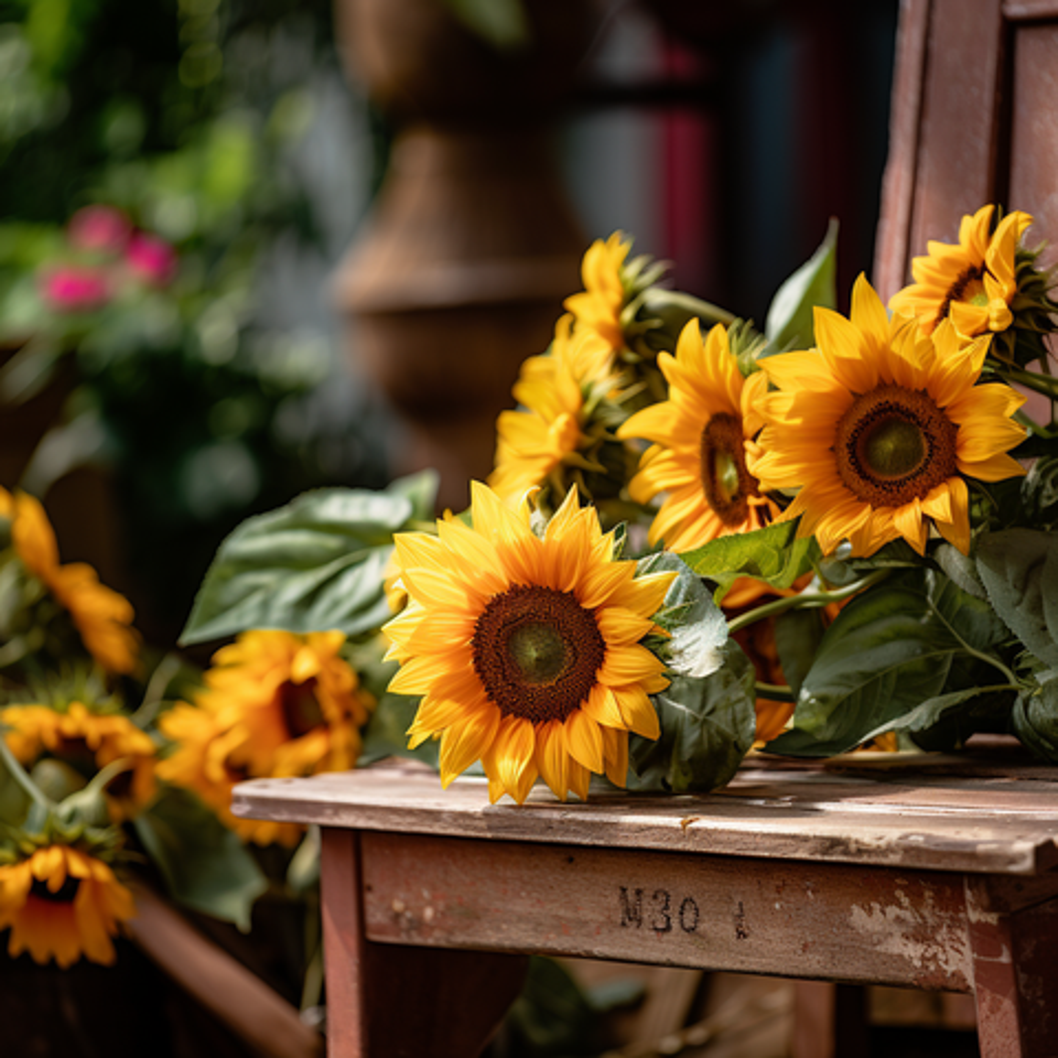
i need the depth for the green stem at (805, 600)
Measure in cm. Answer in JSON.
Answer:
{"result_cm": 104.2}
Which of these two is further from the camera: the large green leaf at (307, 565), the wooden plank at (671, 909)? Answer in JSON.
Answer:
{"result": "large green leaf"}
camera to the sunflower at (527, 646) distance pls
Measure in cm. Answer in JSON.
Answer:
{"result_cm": 94.9}
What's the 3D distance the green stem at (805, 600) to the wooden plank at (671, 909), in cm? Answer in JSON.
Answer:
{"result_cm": 18.5}
